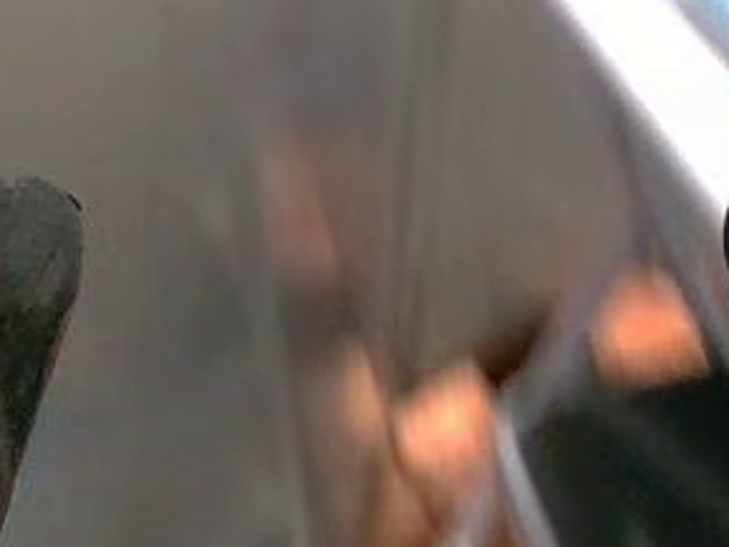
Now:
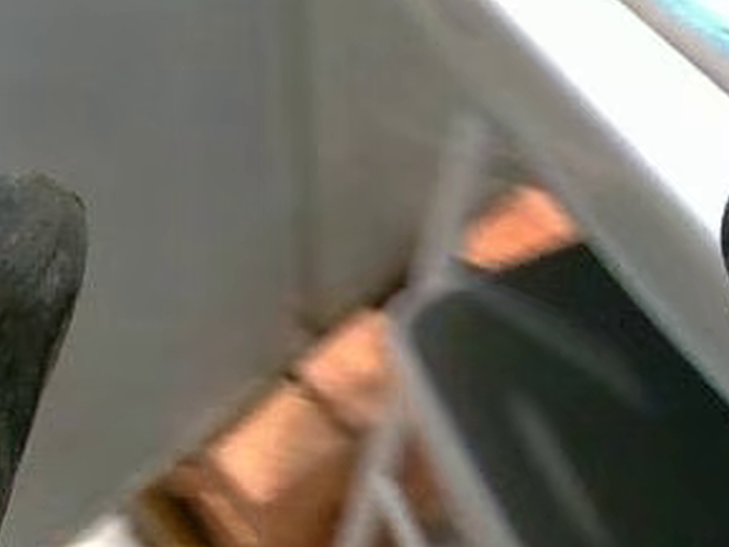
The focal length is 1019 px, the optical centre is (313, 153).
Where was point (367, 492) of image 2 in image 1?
out of view
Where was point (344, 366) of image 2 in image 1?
[436, 434]
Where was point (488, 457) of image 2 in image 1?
out of view
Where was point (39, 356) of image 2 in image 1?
on the gripper
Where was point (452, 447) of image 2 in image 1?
out of view
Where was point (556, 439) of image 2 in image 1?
out of view
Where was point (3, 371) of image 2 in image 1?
on the gripper
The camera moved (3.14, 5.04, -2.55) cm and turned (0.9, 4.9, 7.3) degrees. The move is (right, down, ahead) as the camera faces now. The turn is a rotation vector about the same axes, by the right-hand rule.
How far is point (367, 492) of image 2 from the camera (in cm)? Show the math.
In image 1: out of view, so can't triangulate
Depth by eye ~ 77.5 cm
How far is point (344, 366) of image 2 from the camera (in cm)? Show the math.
In image 1: (436, 434)
Lens distortion: small
Corrected for the turn = (436, 434) rotated by (-0.9, -4.9, -7.3) degrees = (384, 437)
Disparity in y = 437 - 366 = 71 px
Pixels from centre = 437 - 153 = 284 px
Depth = (focal length * move down - pixels from centre * move ahead) / disparity = (1019 * 5.04 - 284 * (-2.55)) / 71 = (5135.76 - (-724.2)) / 71 = 5859.96 / 71 = 82.5 cm
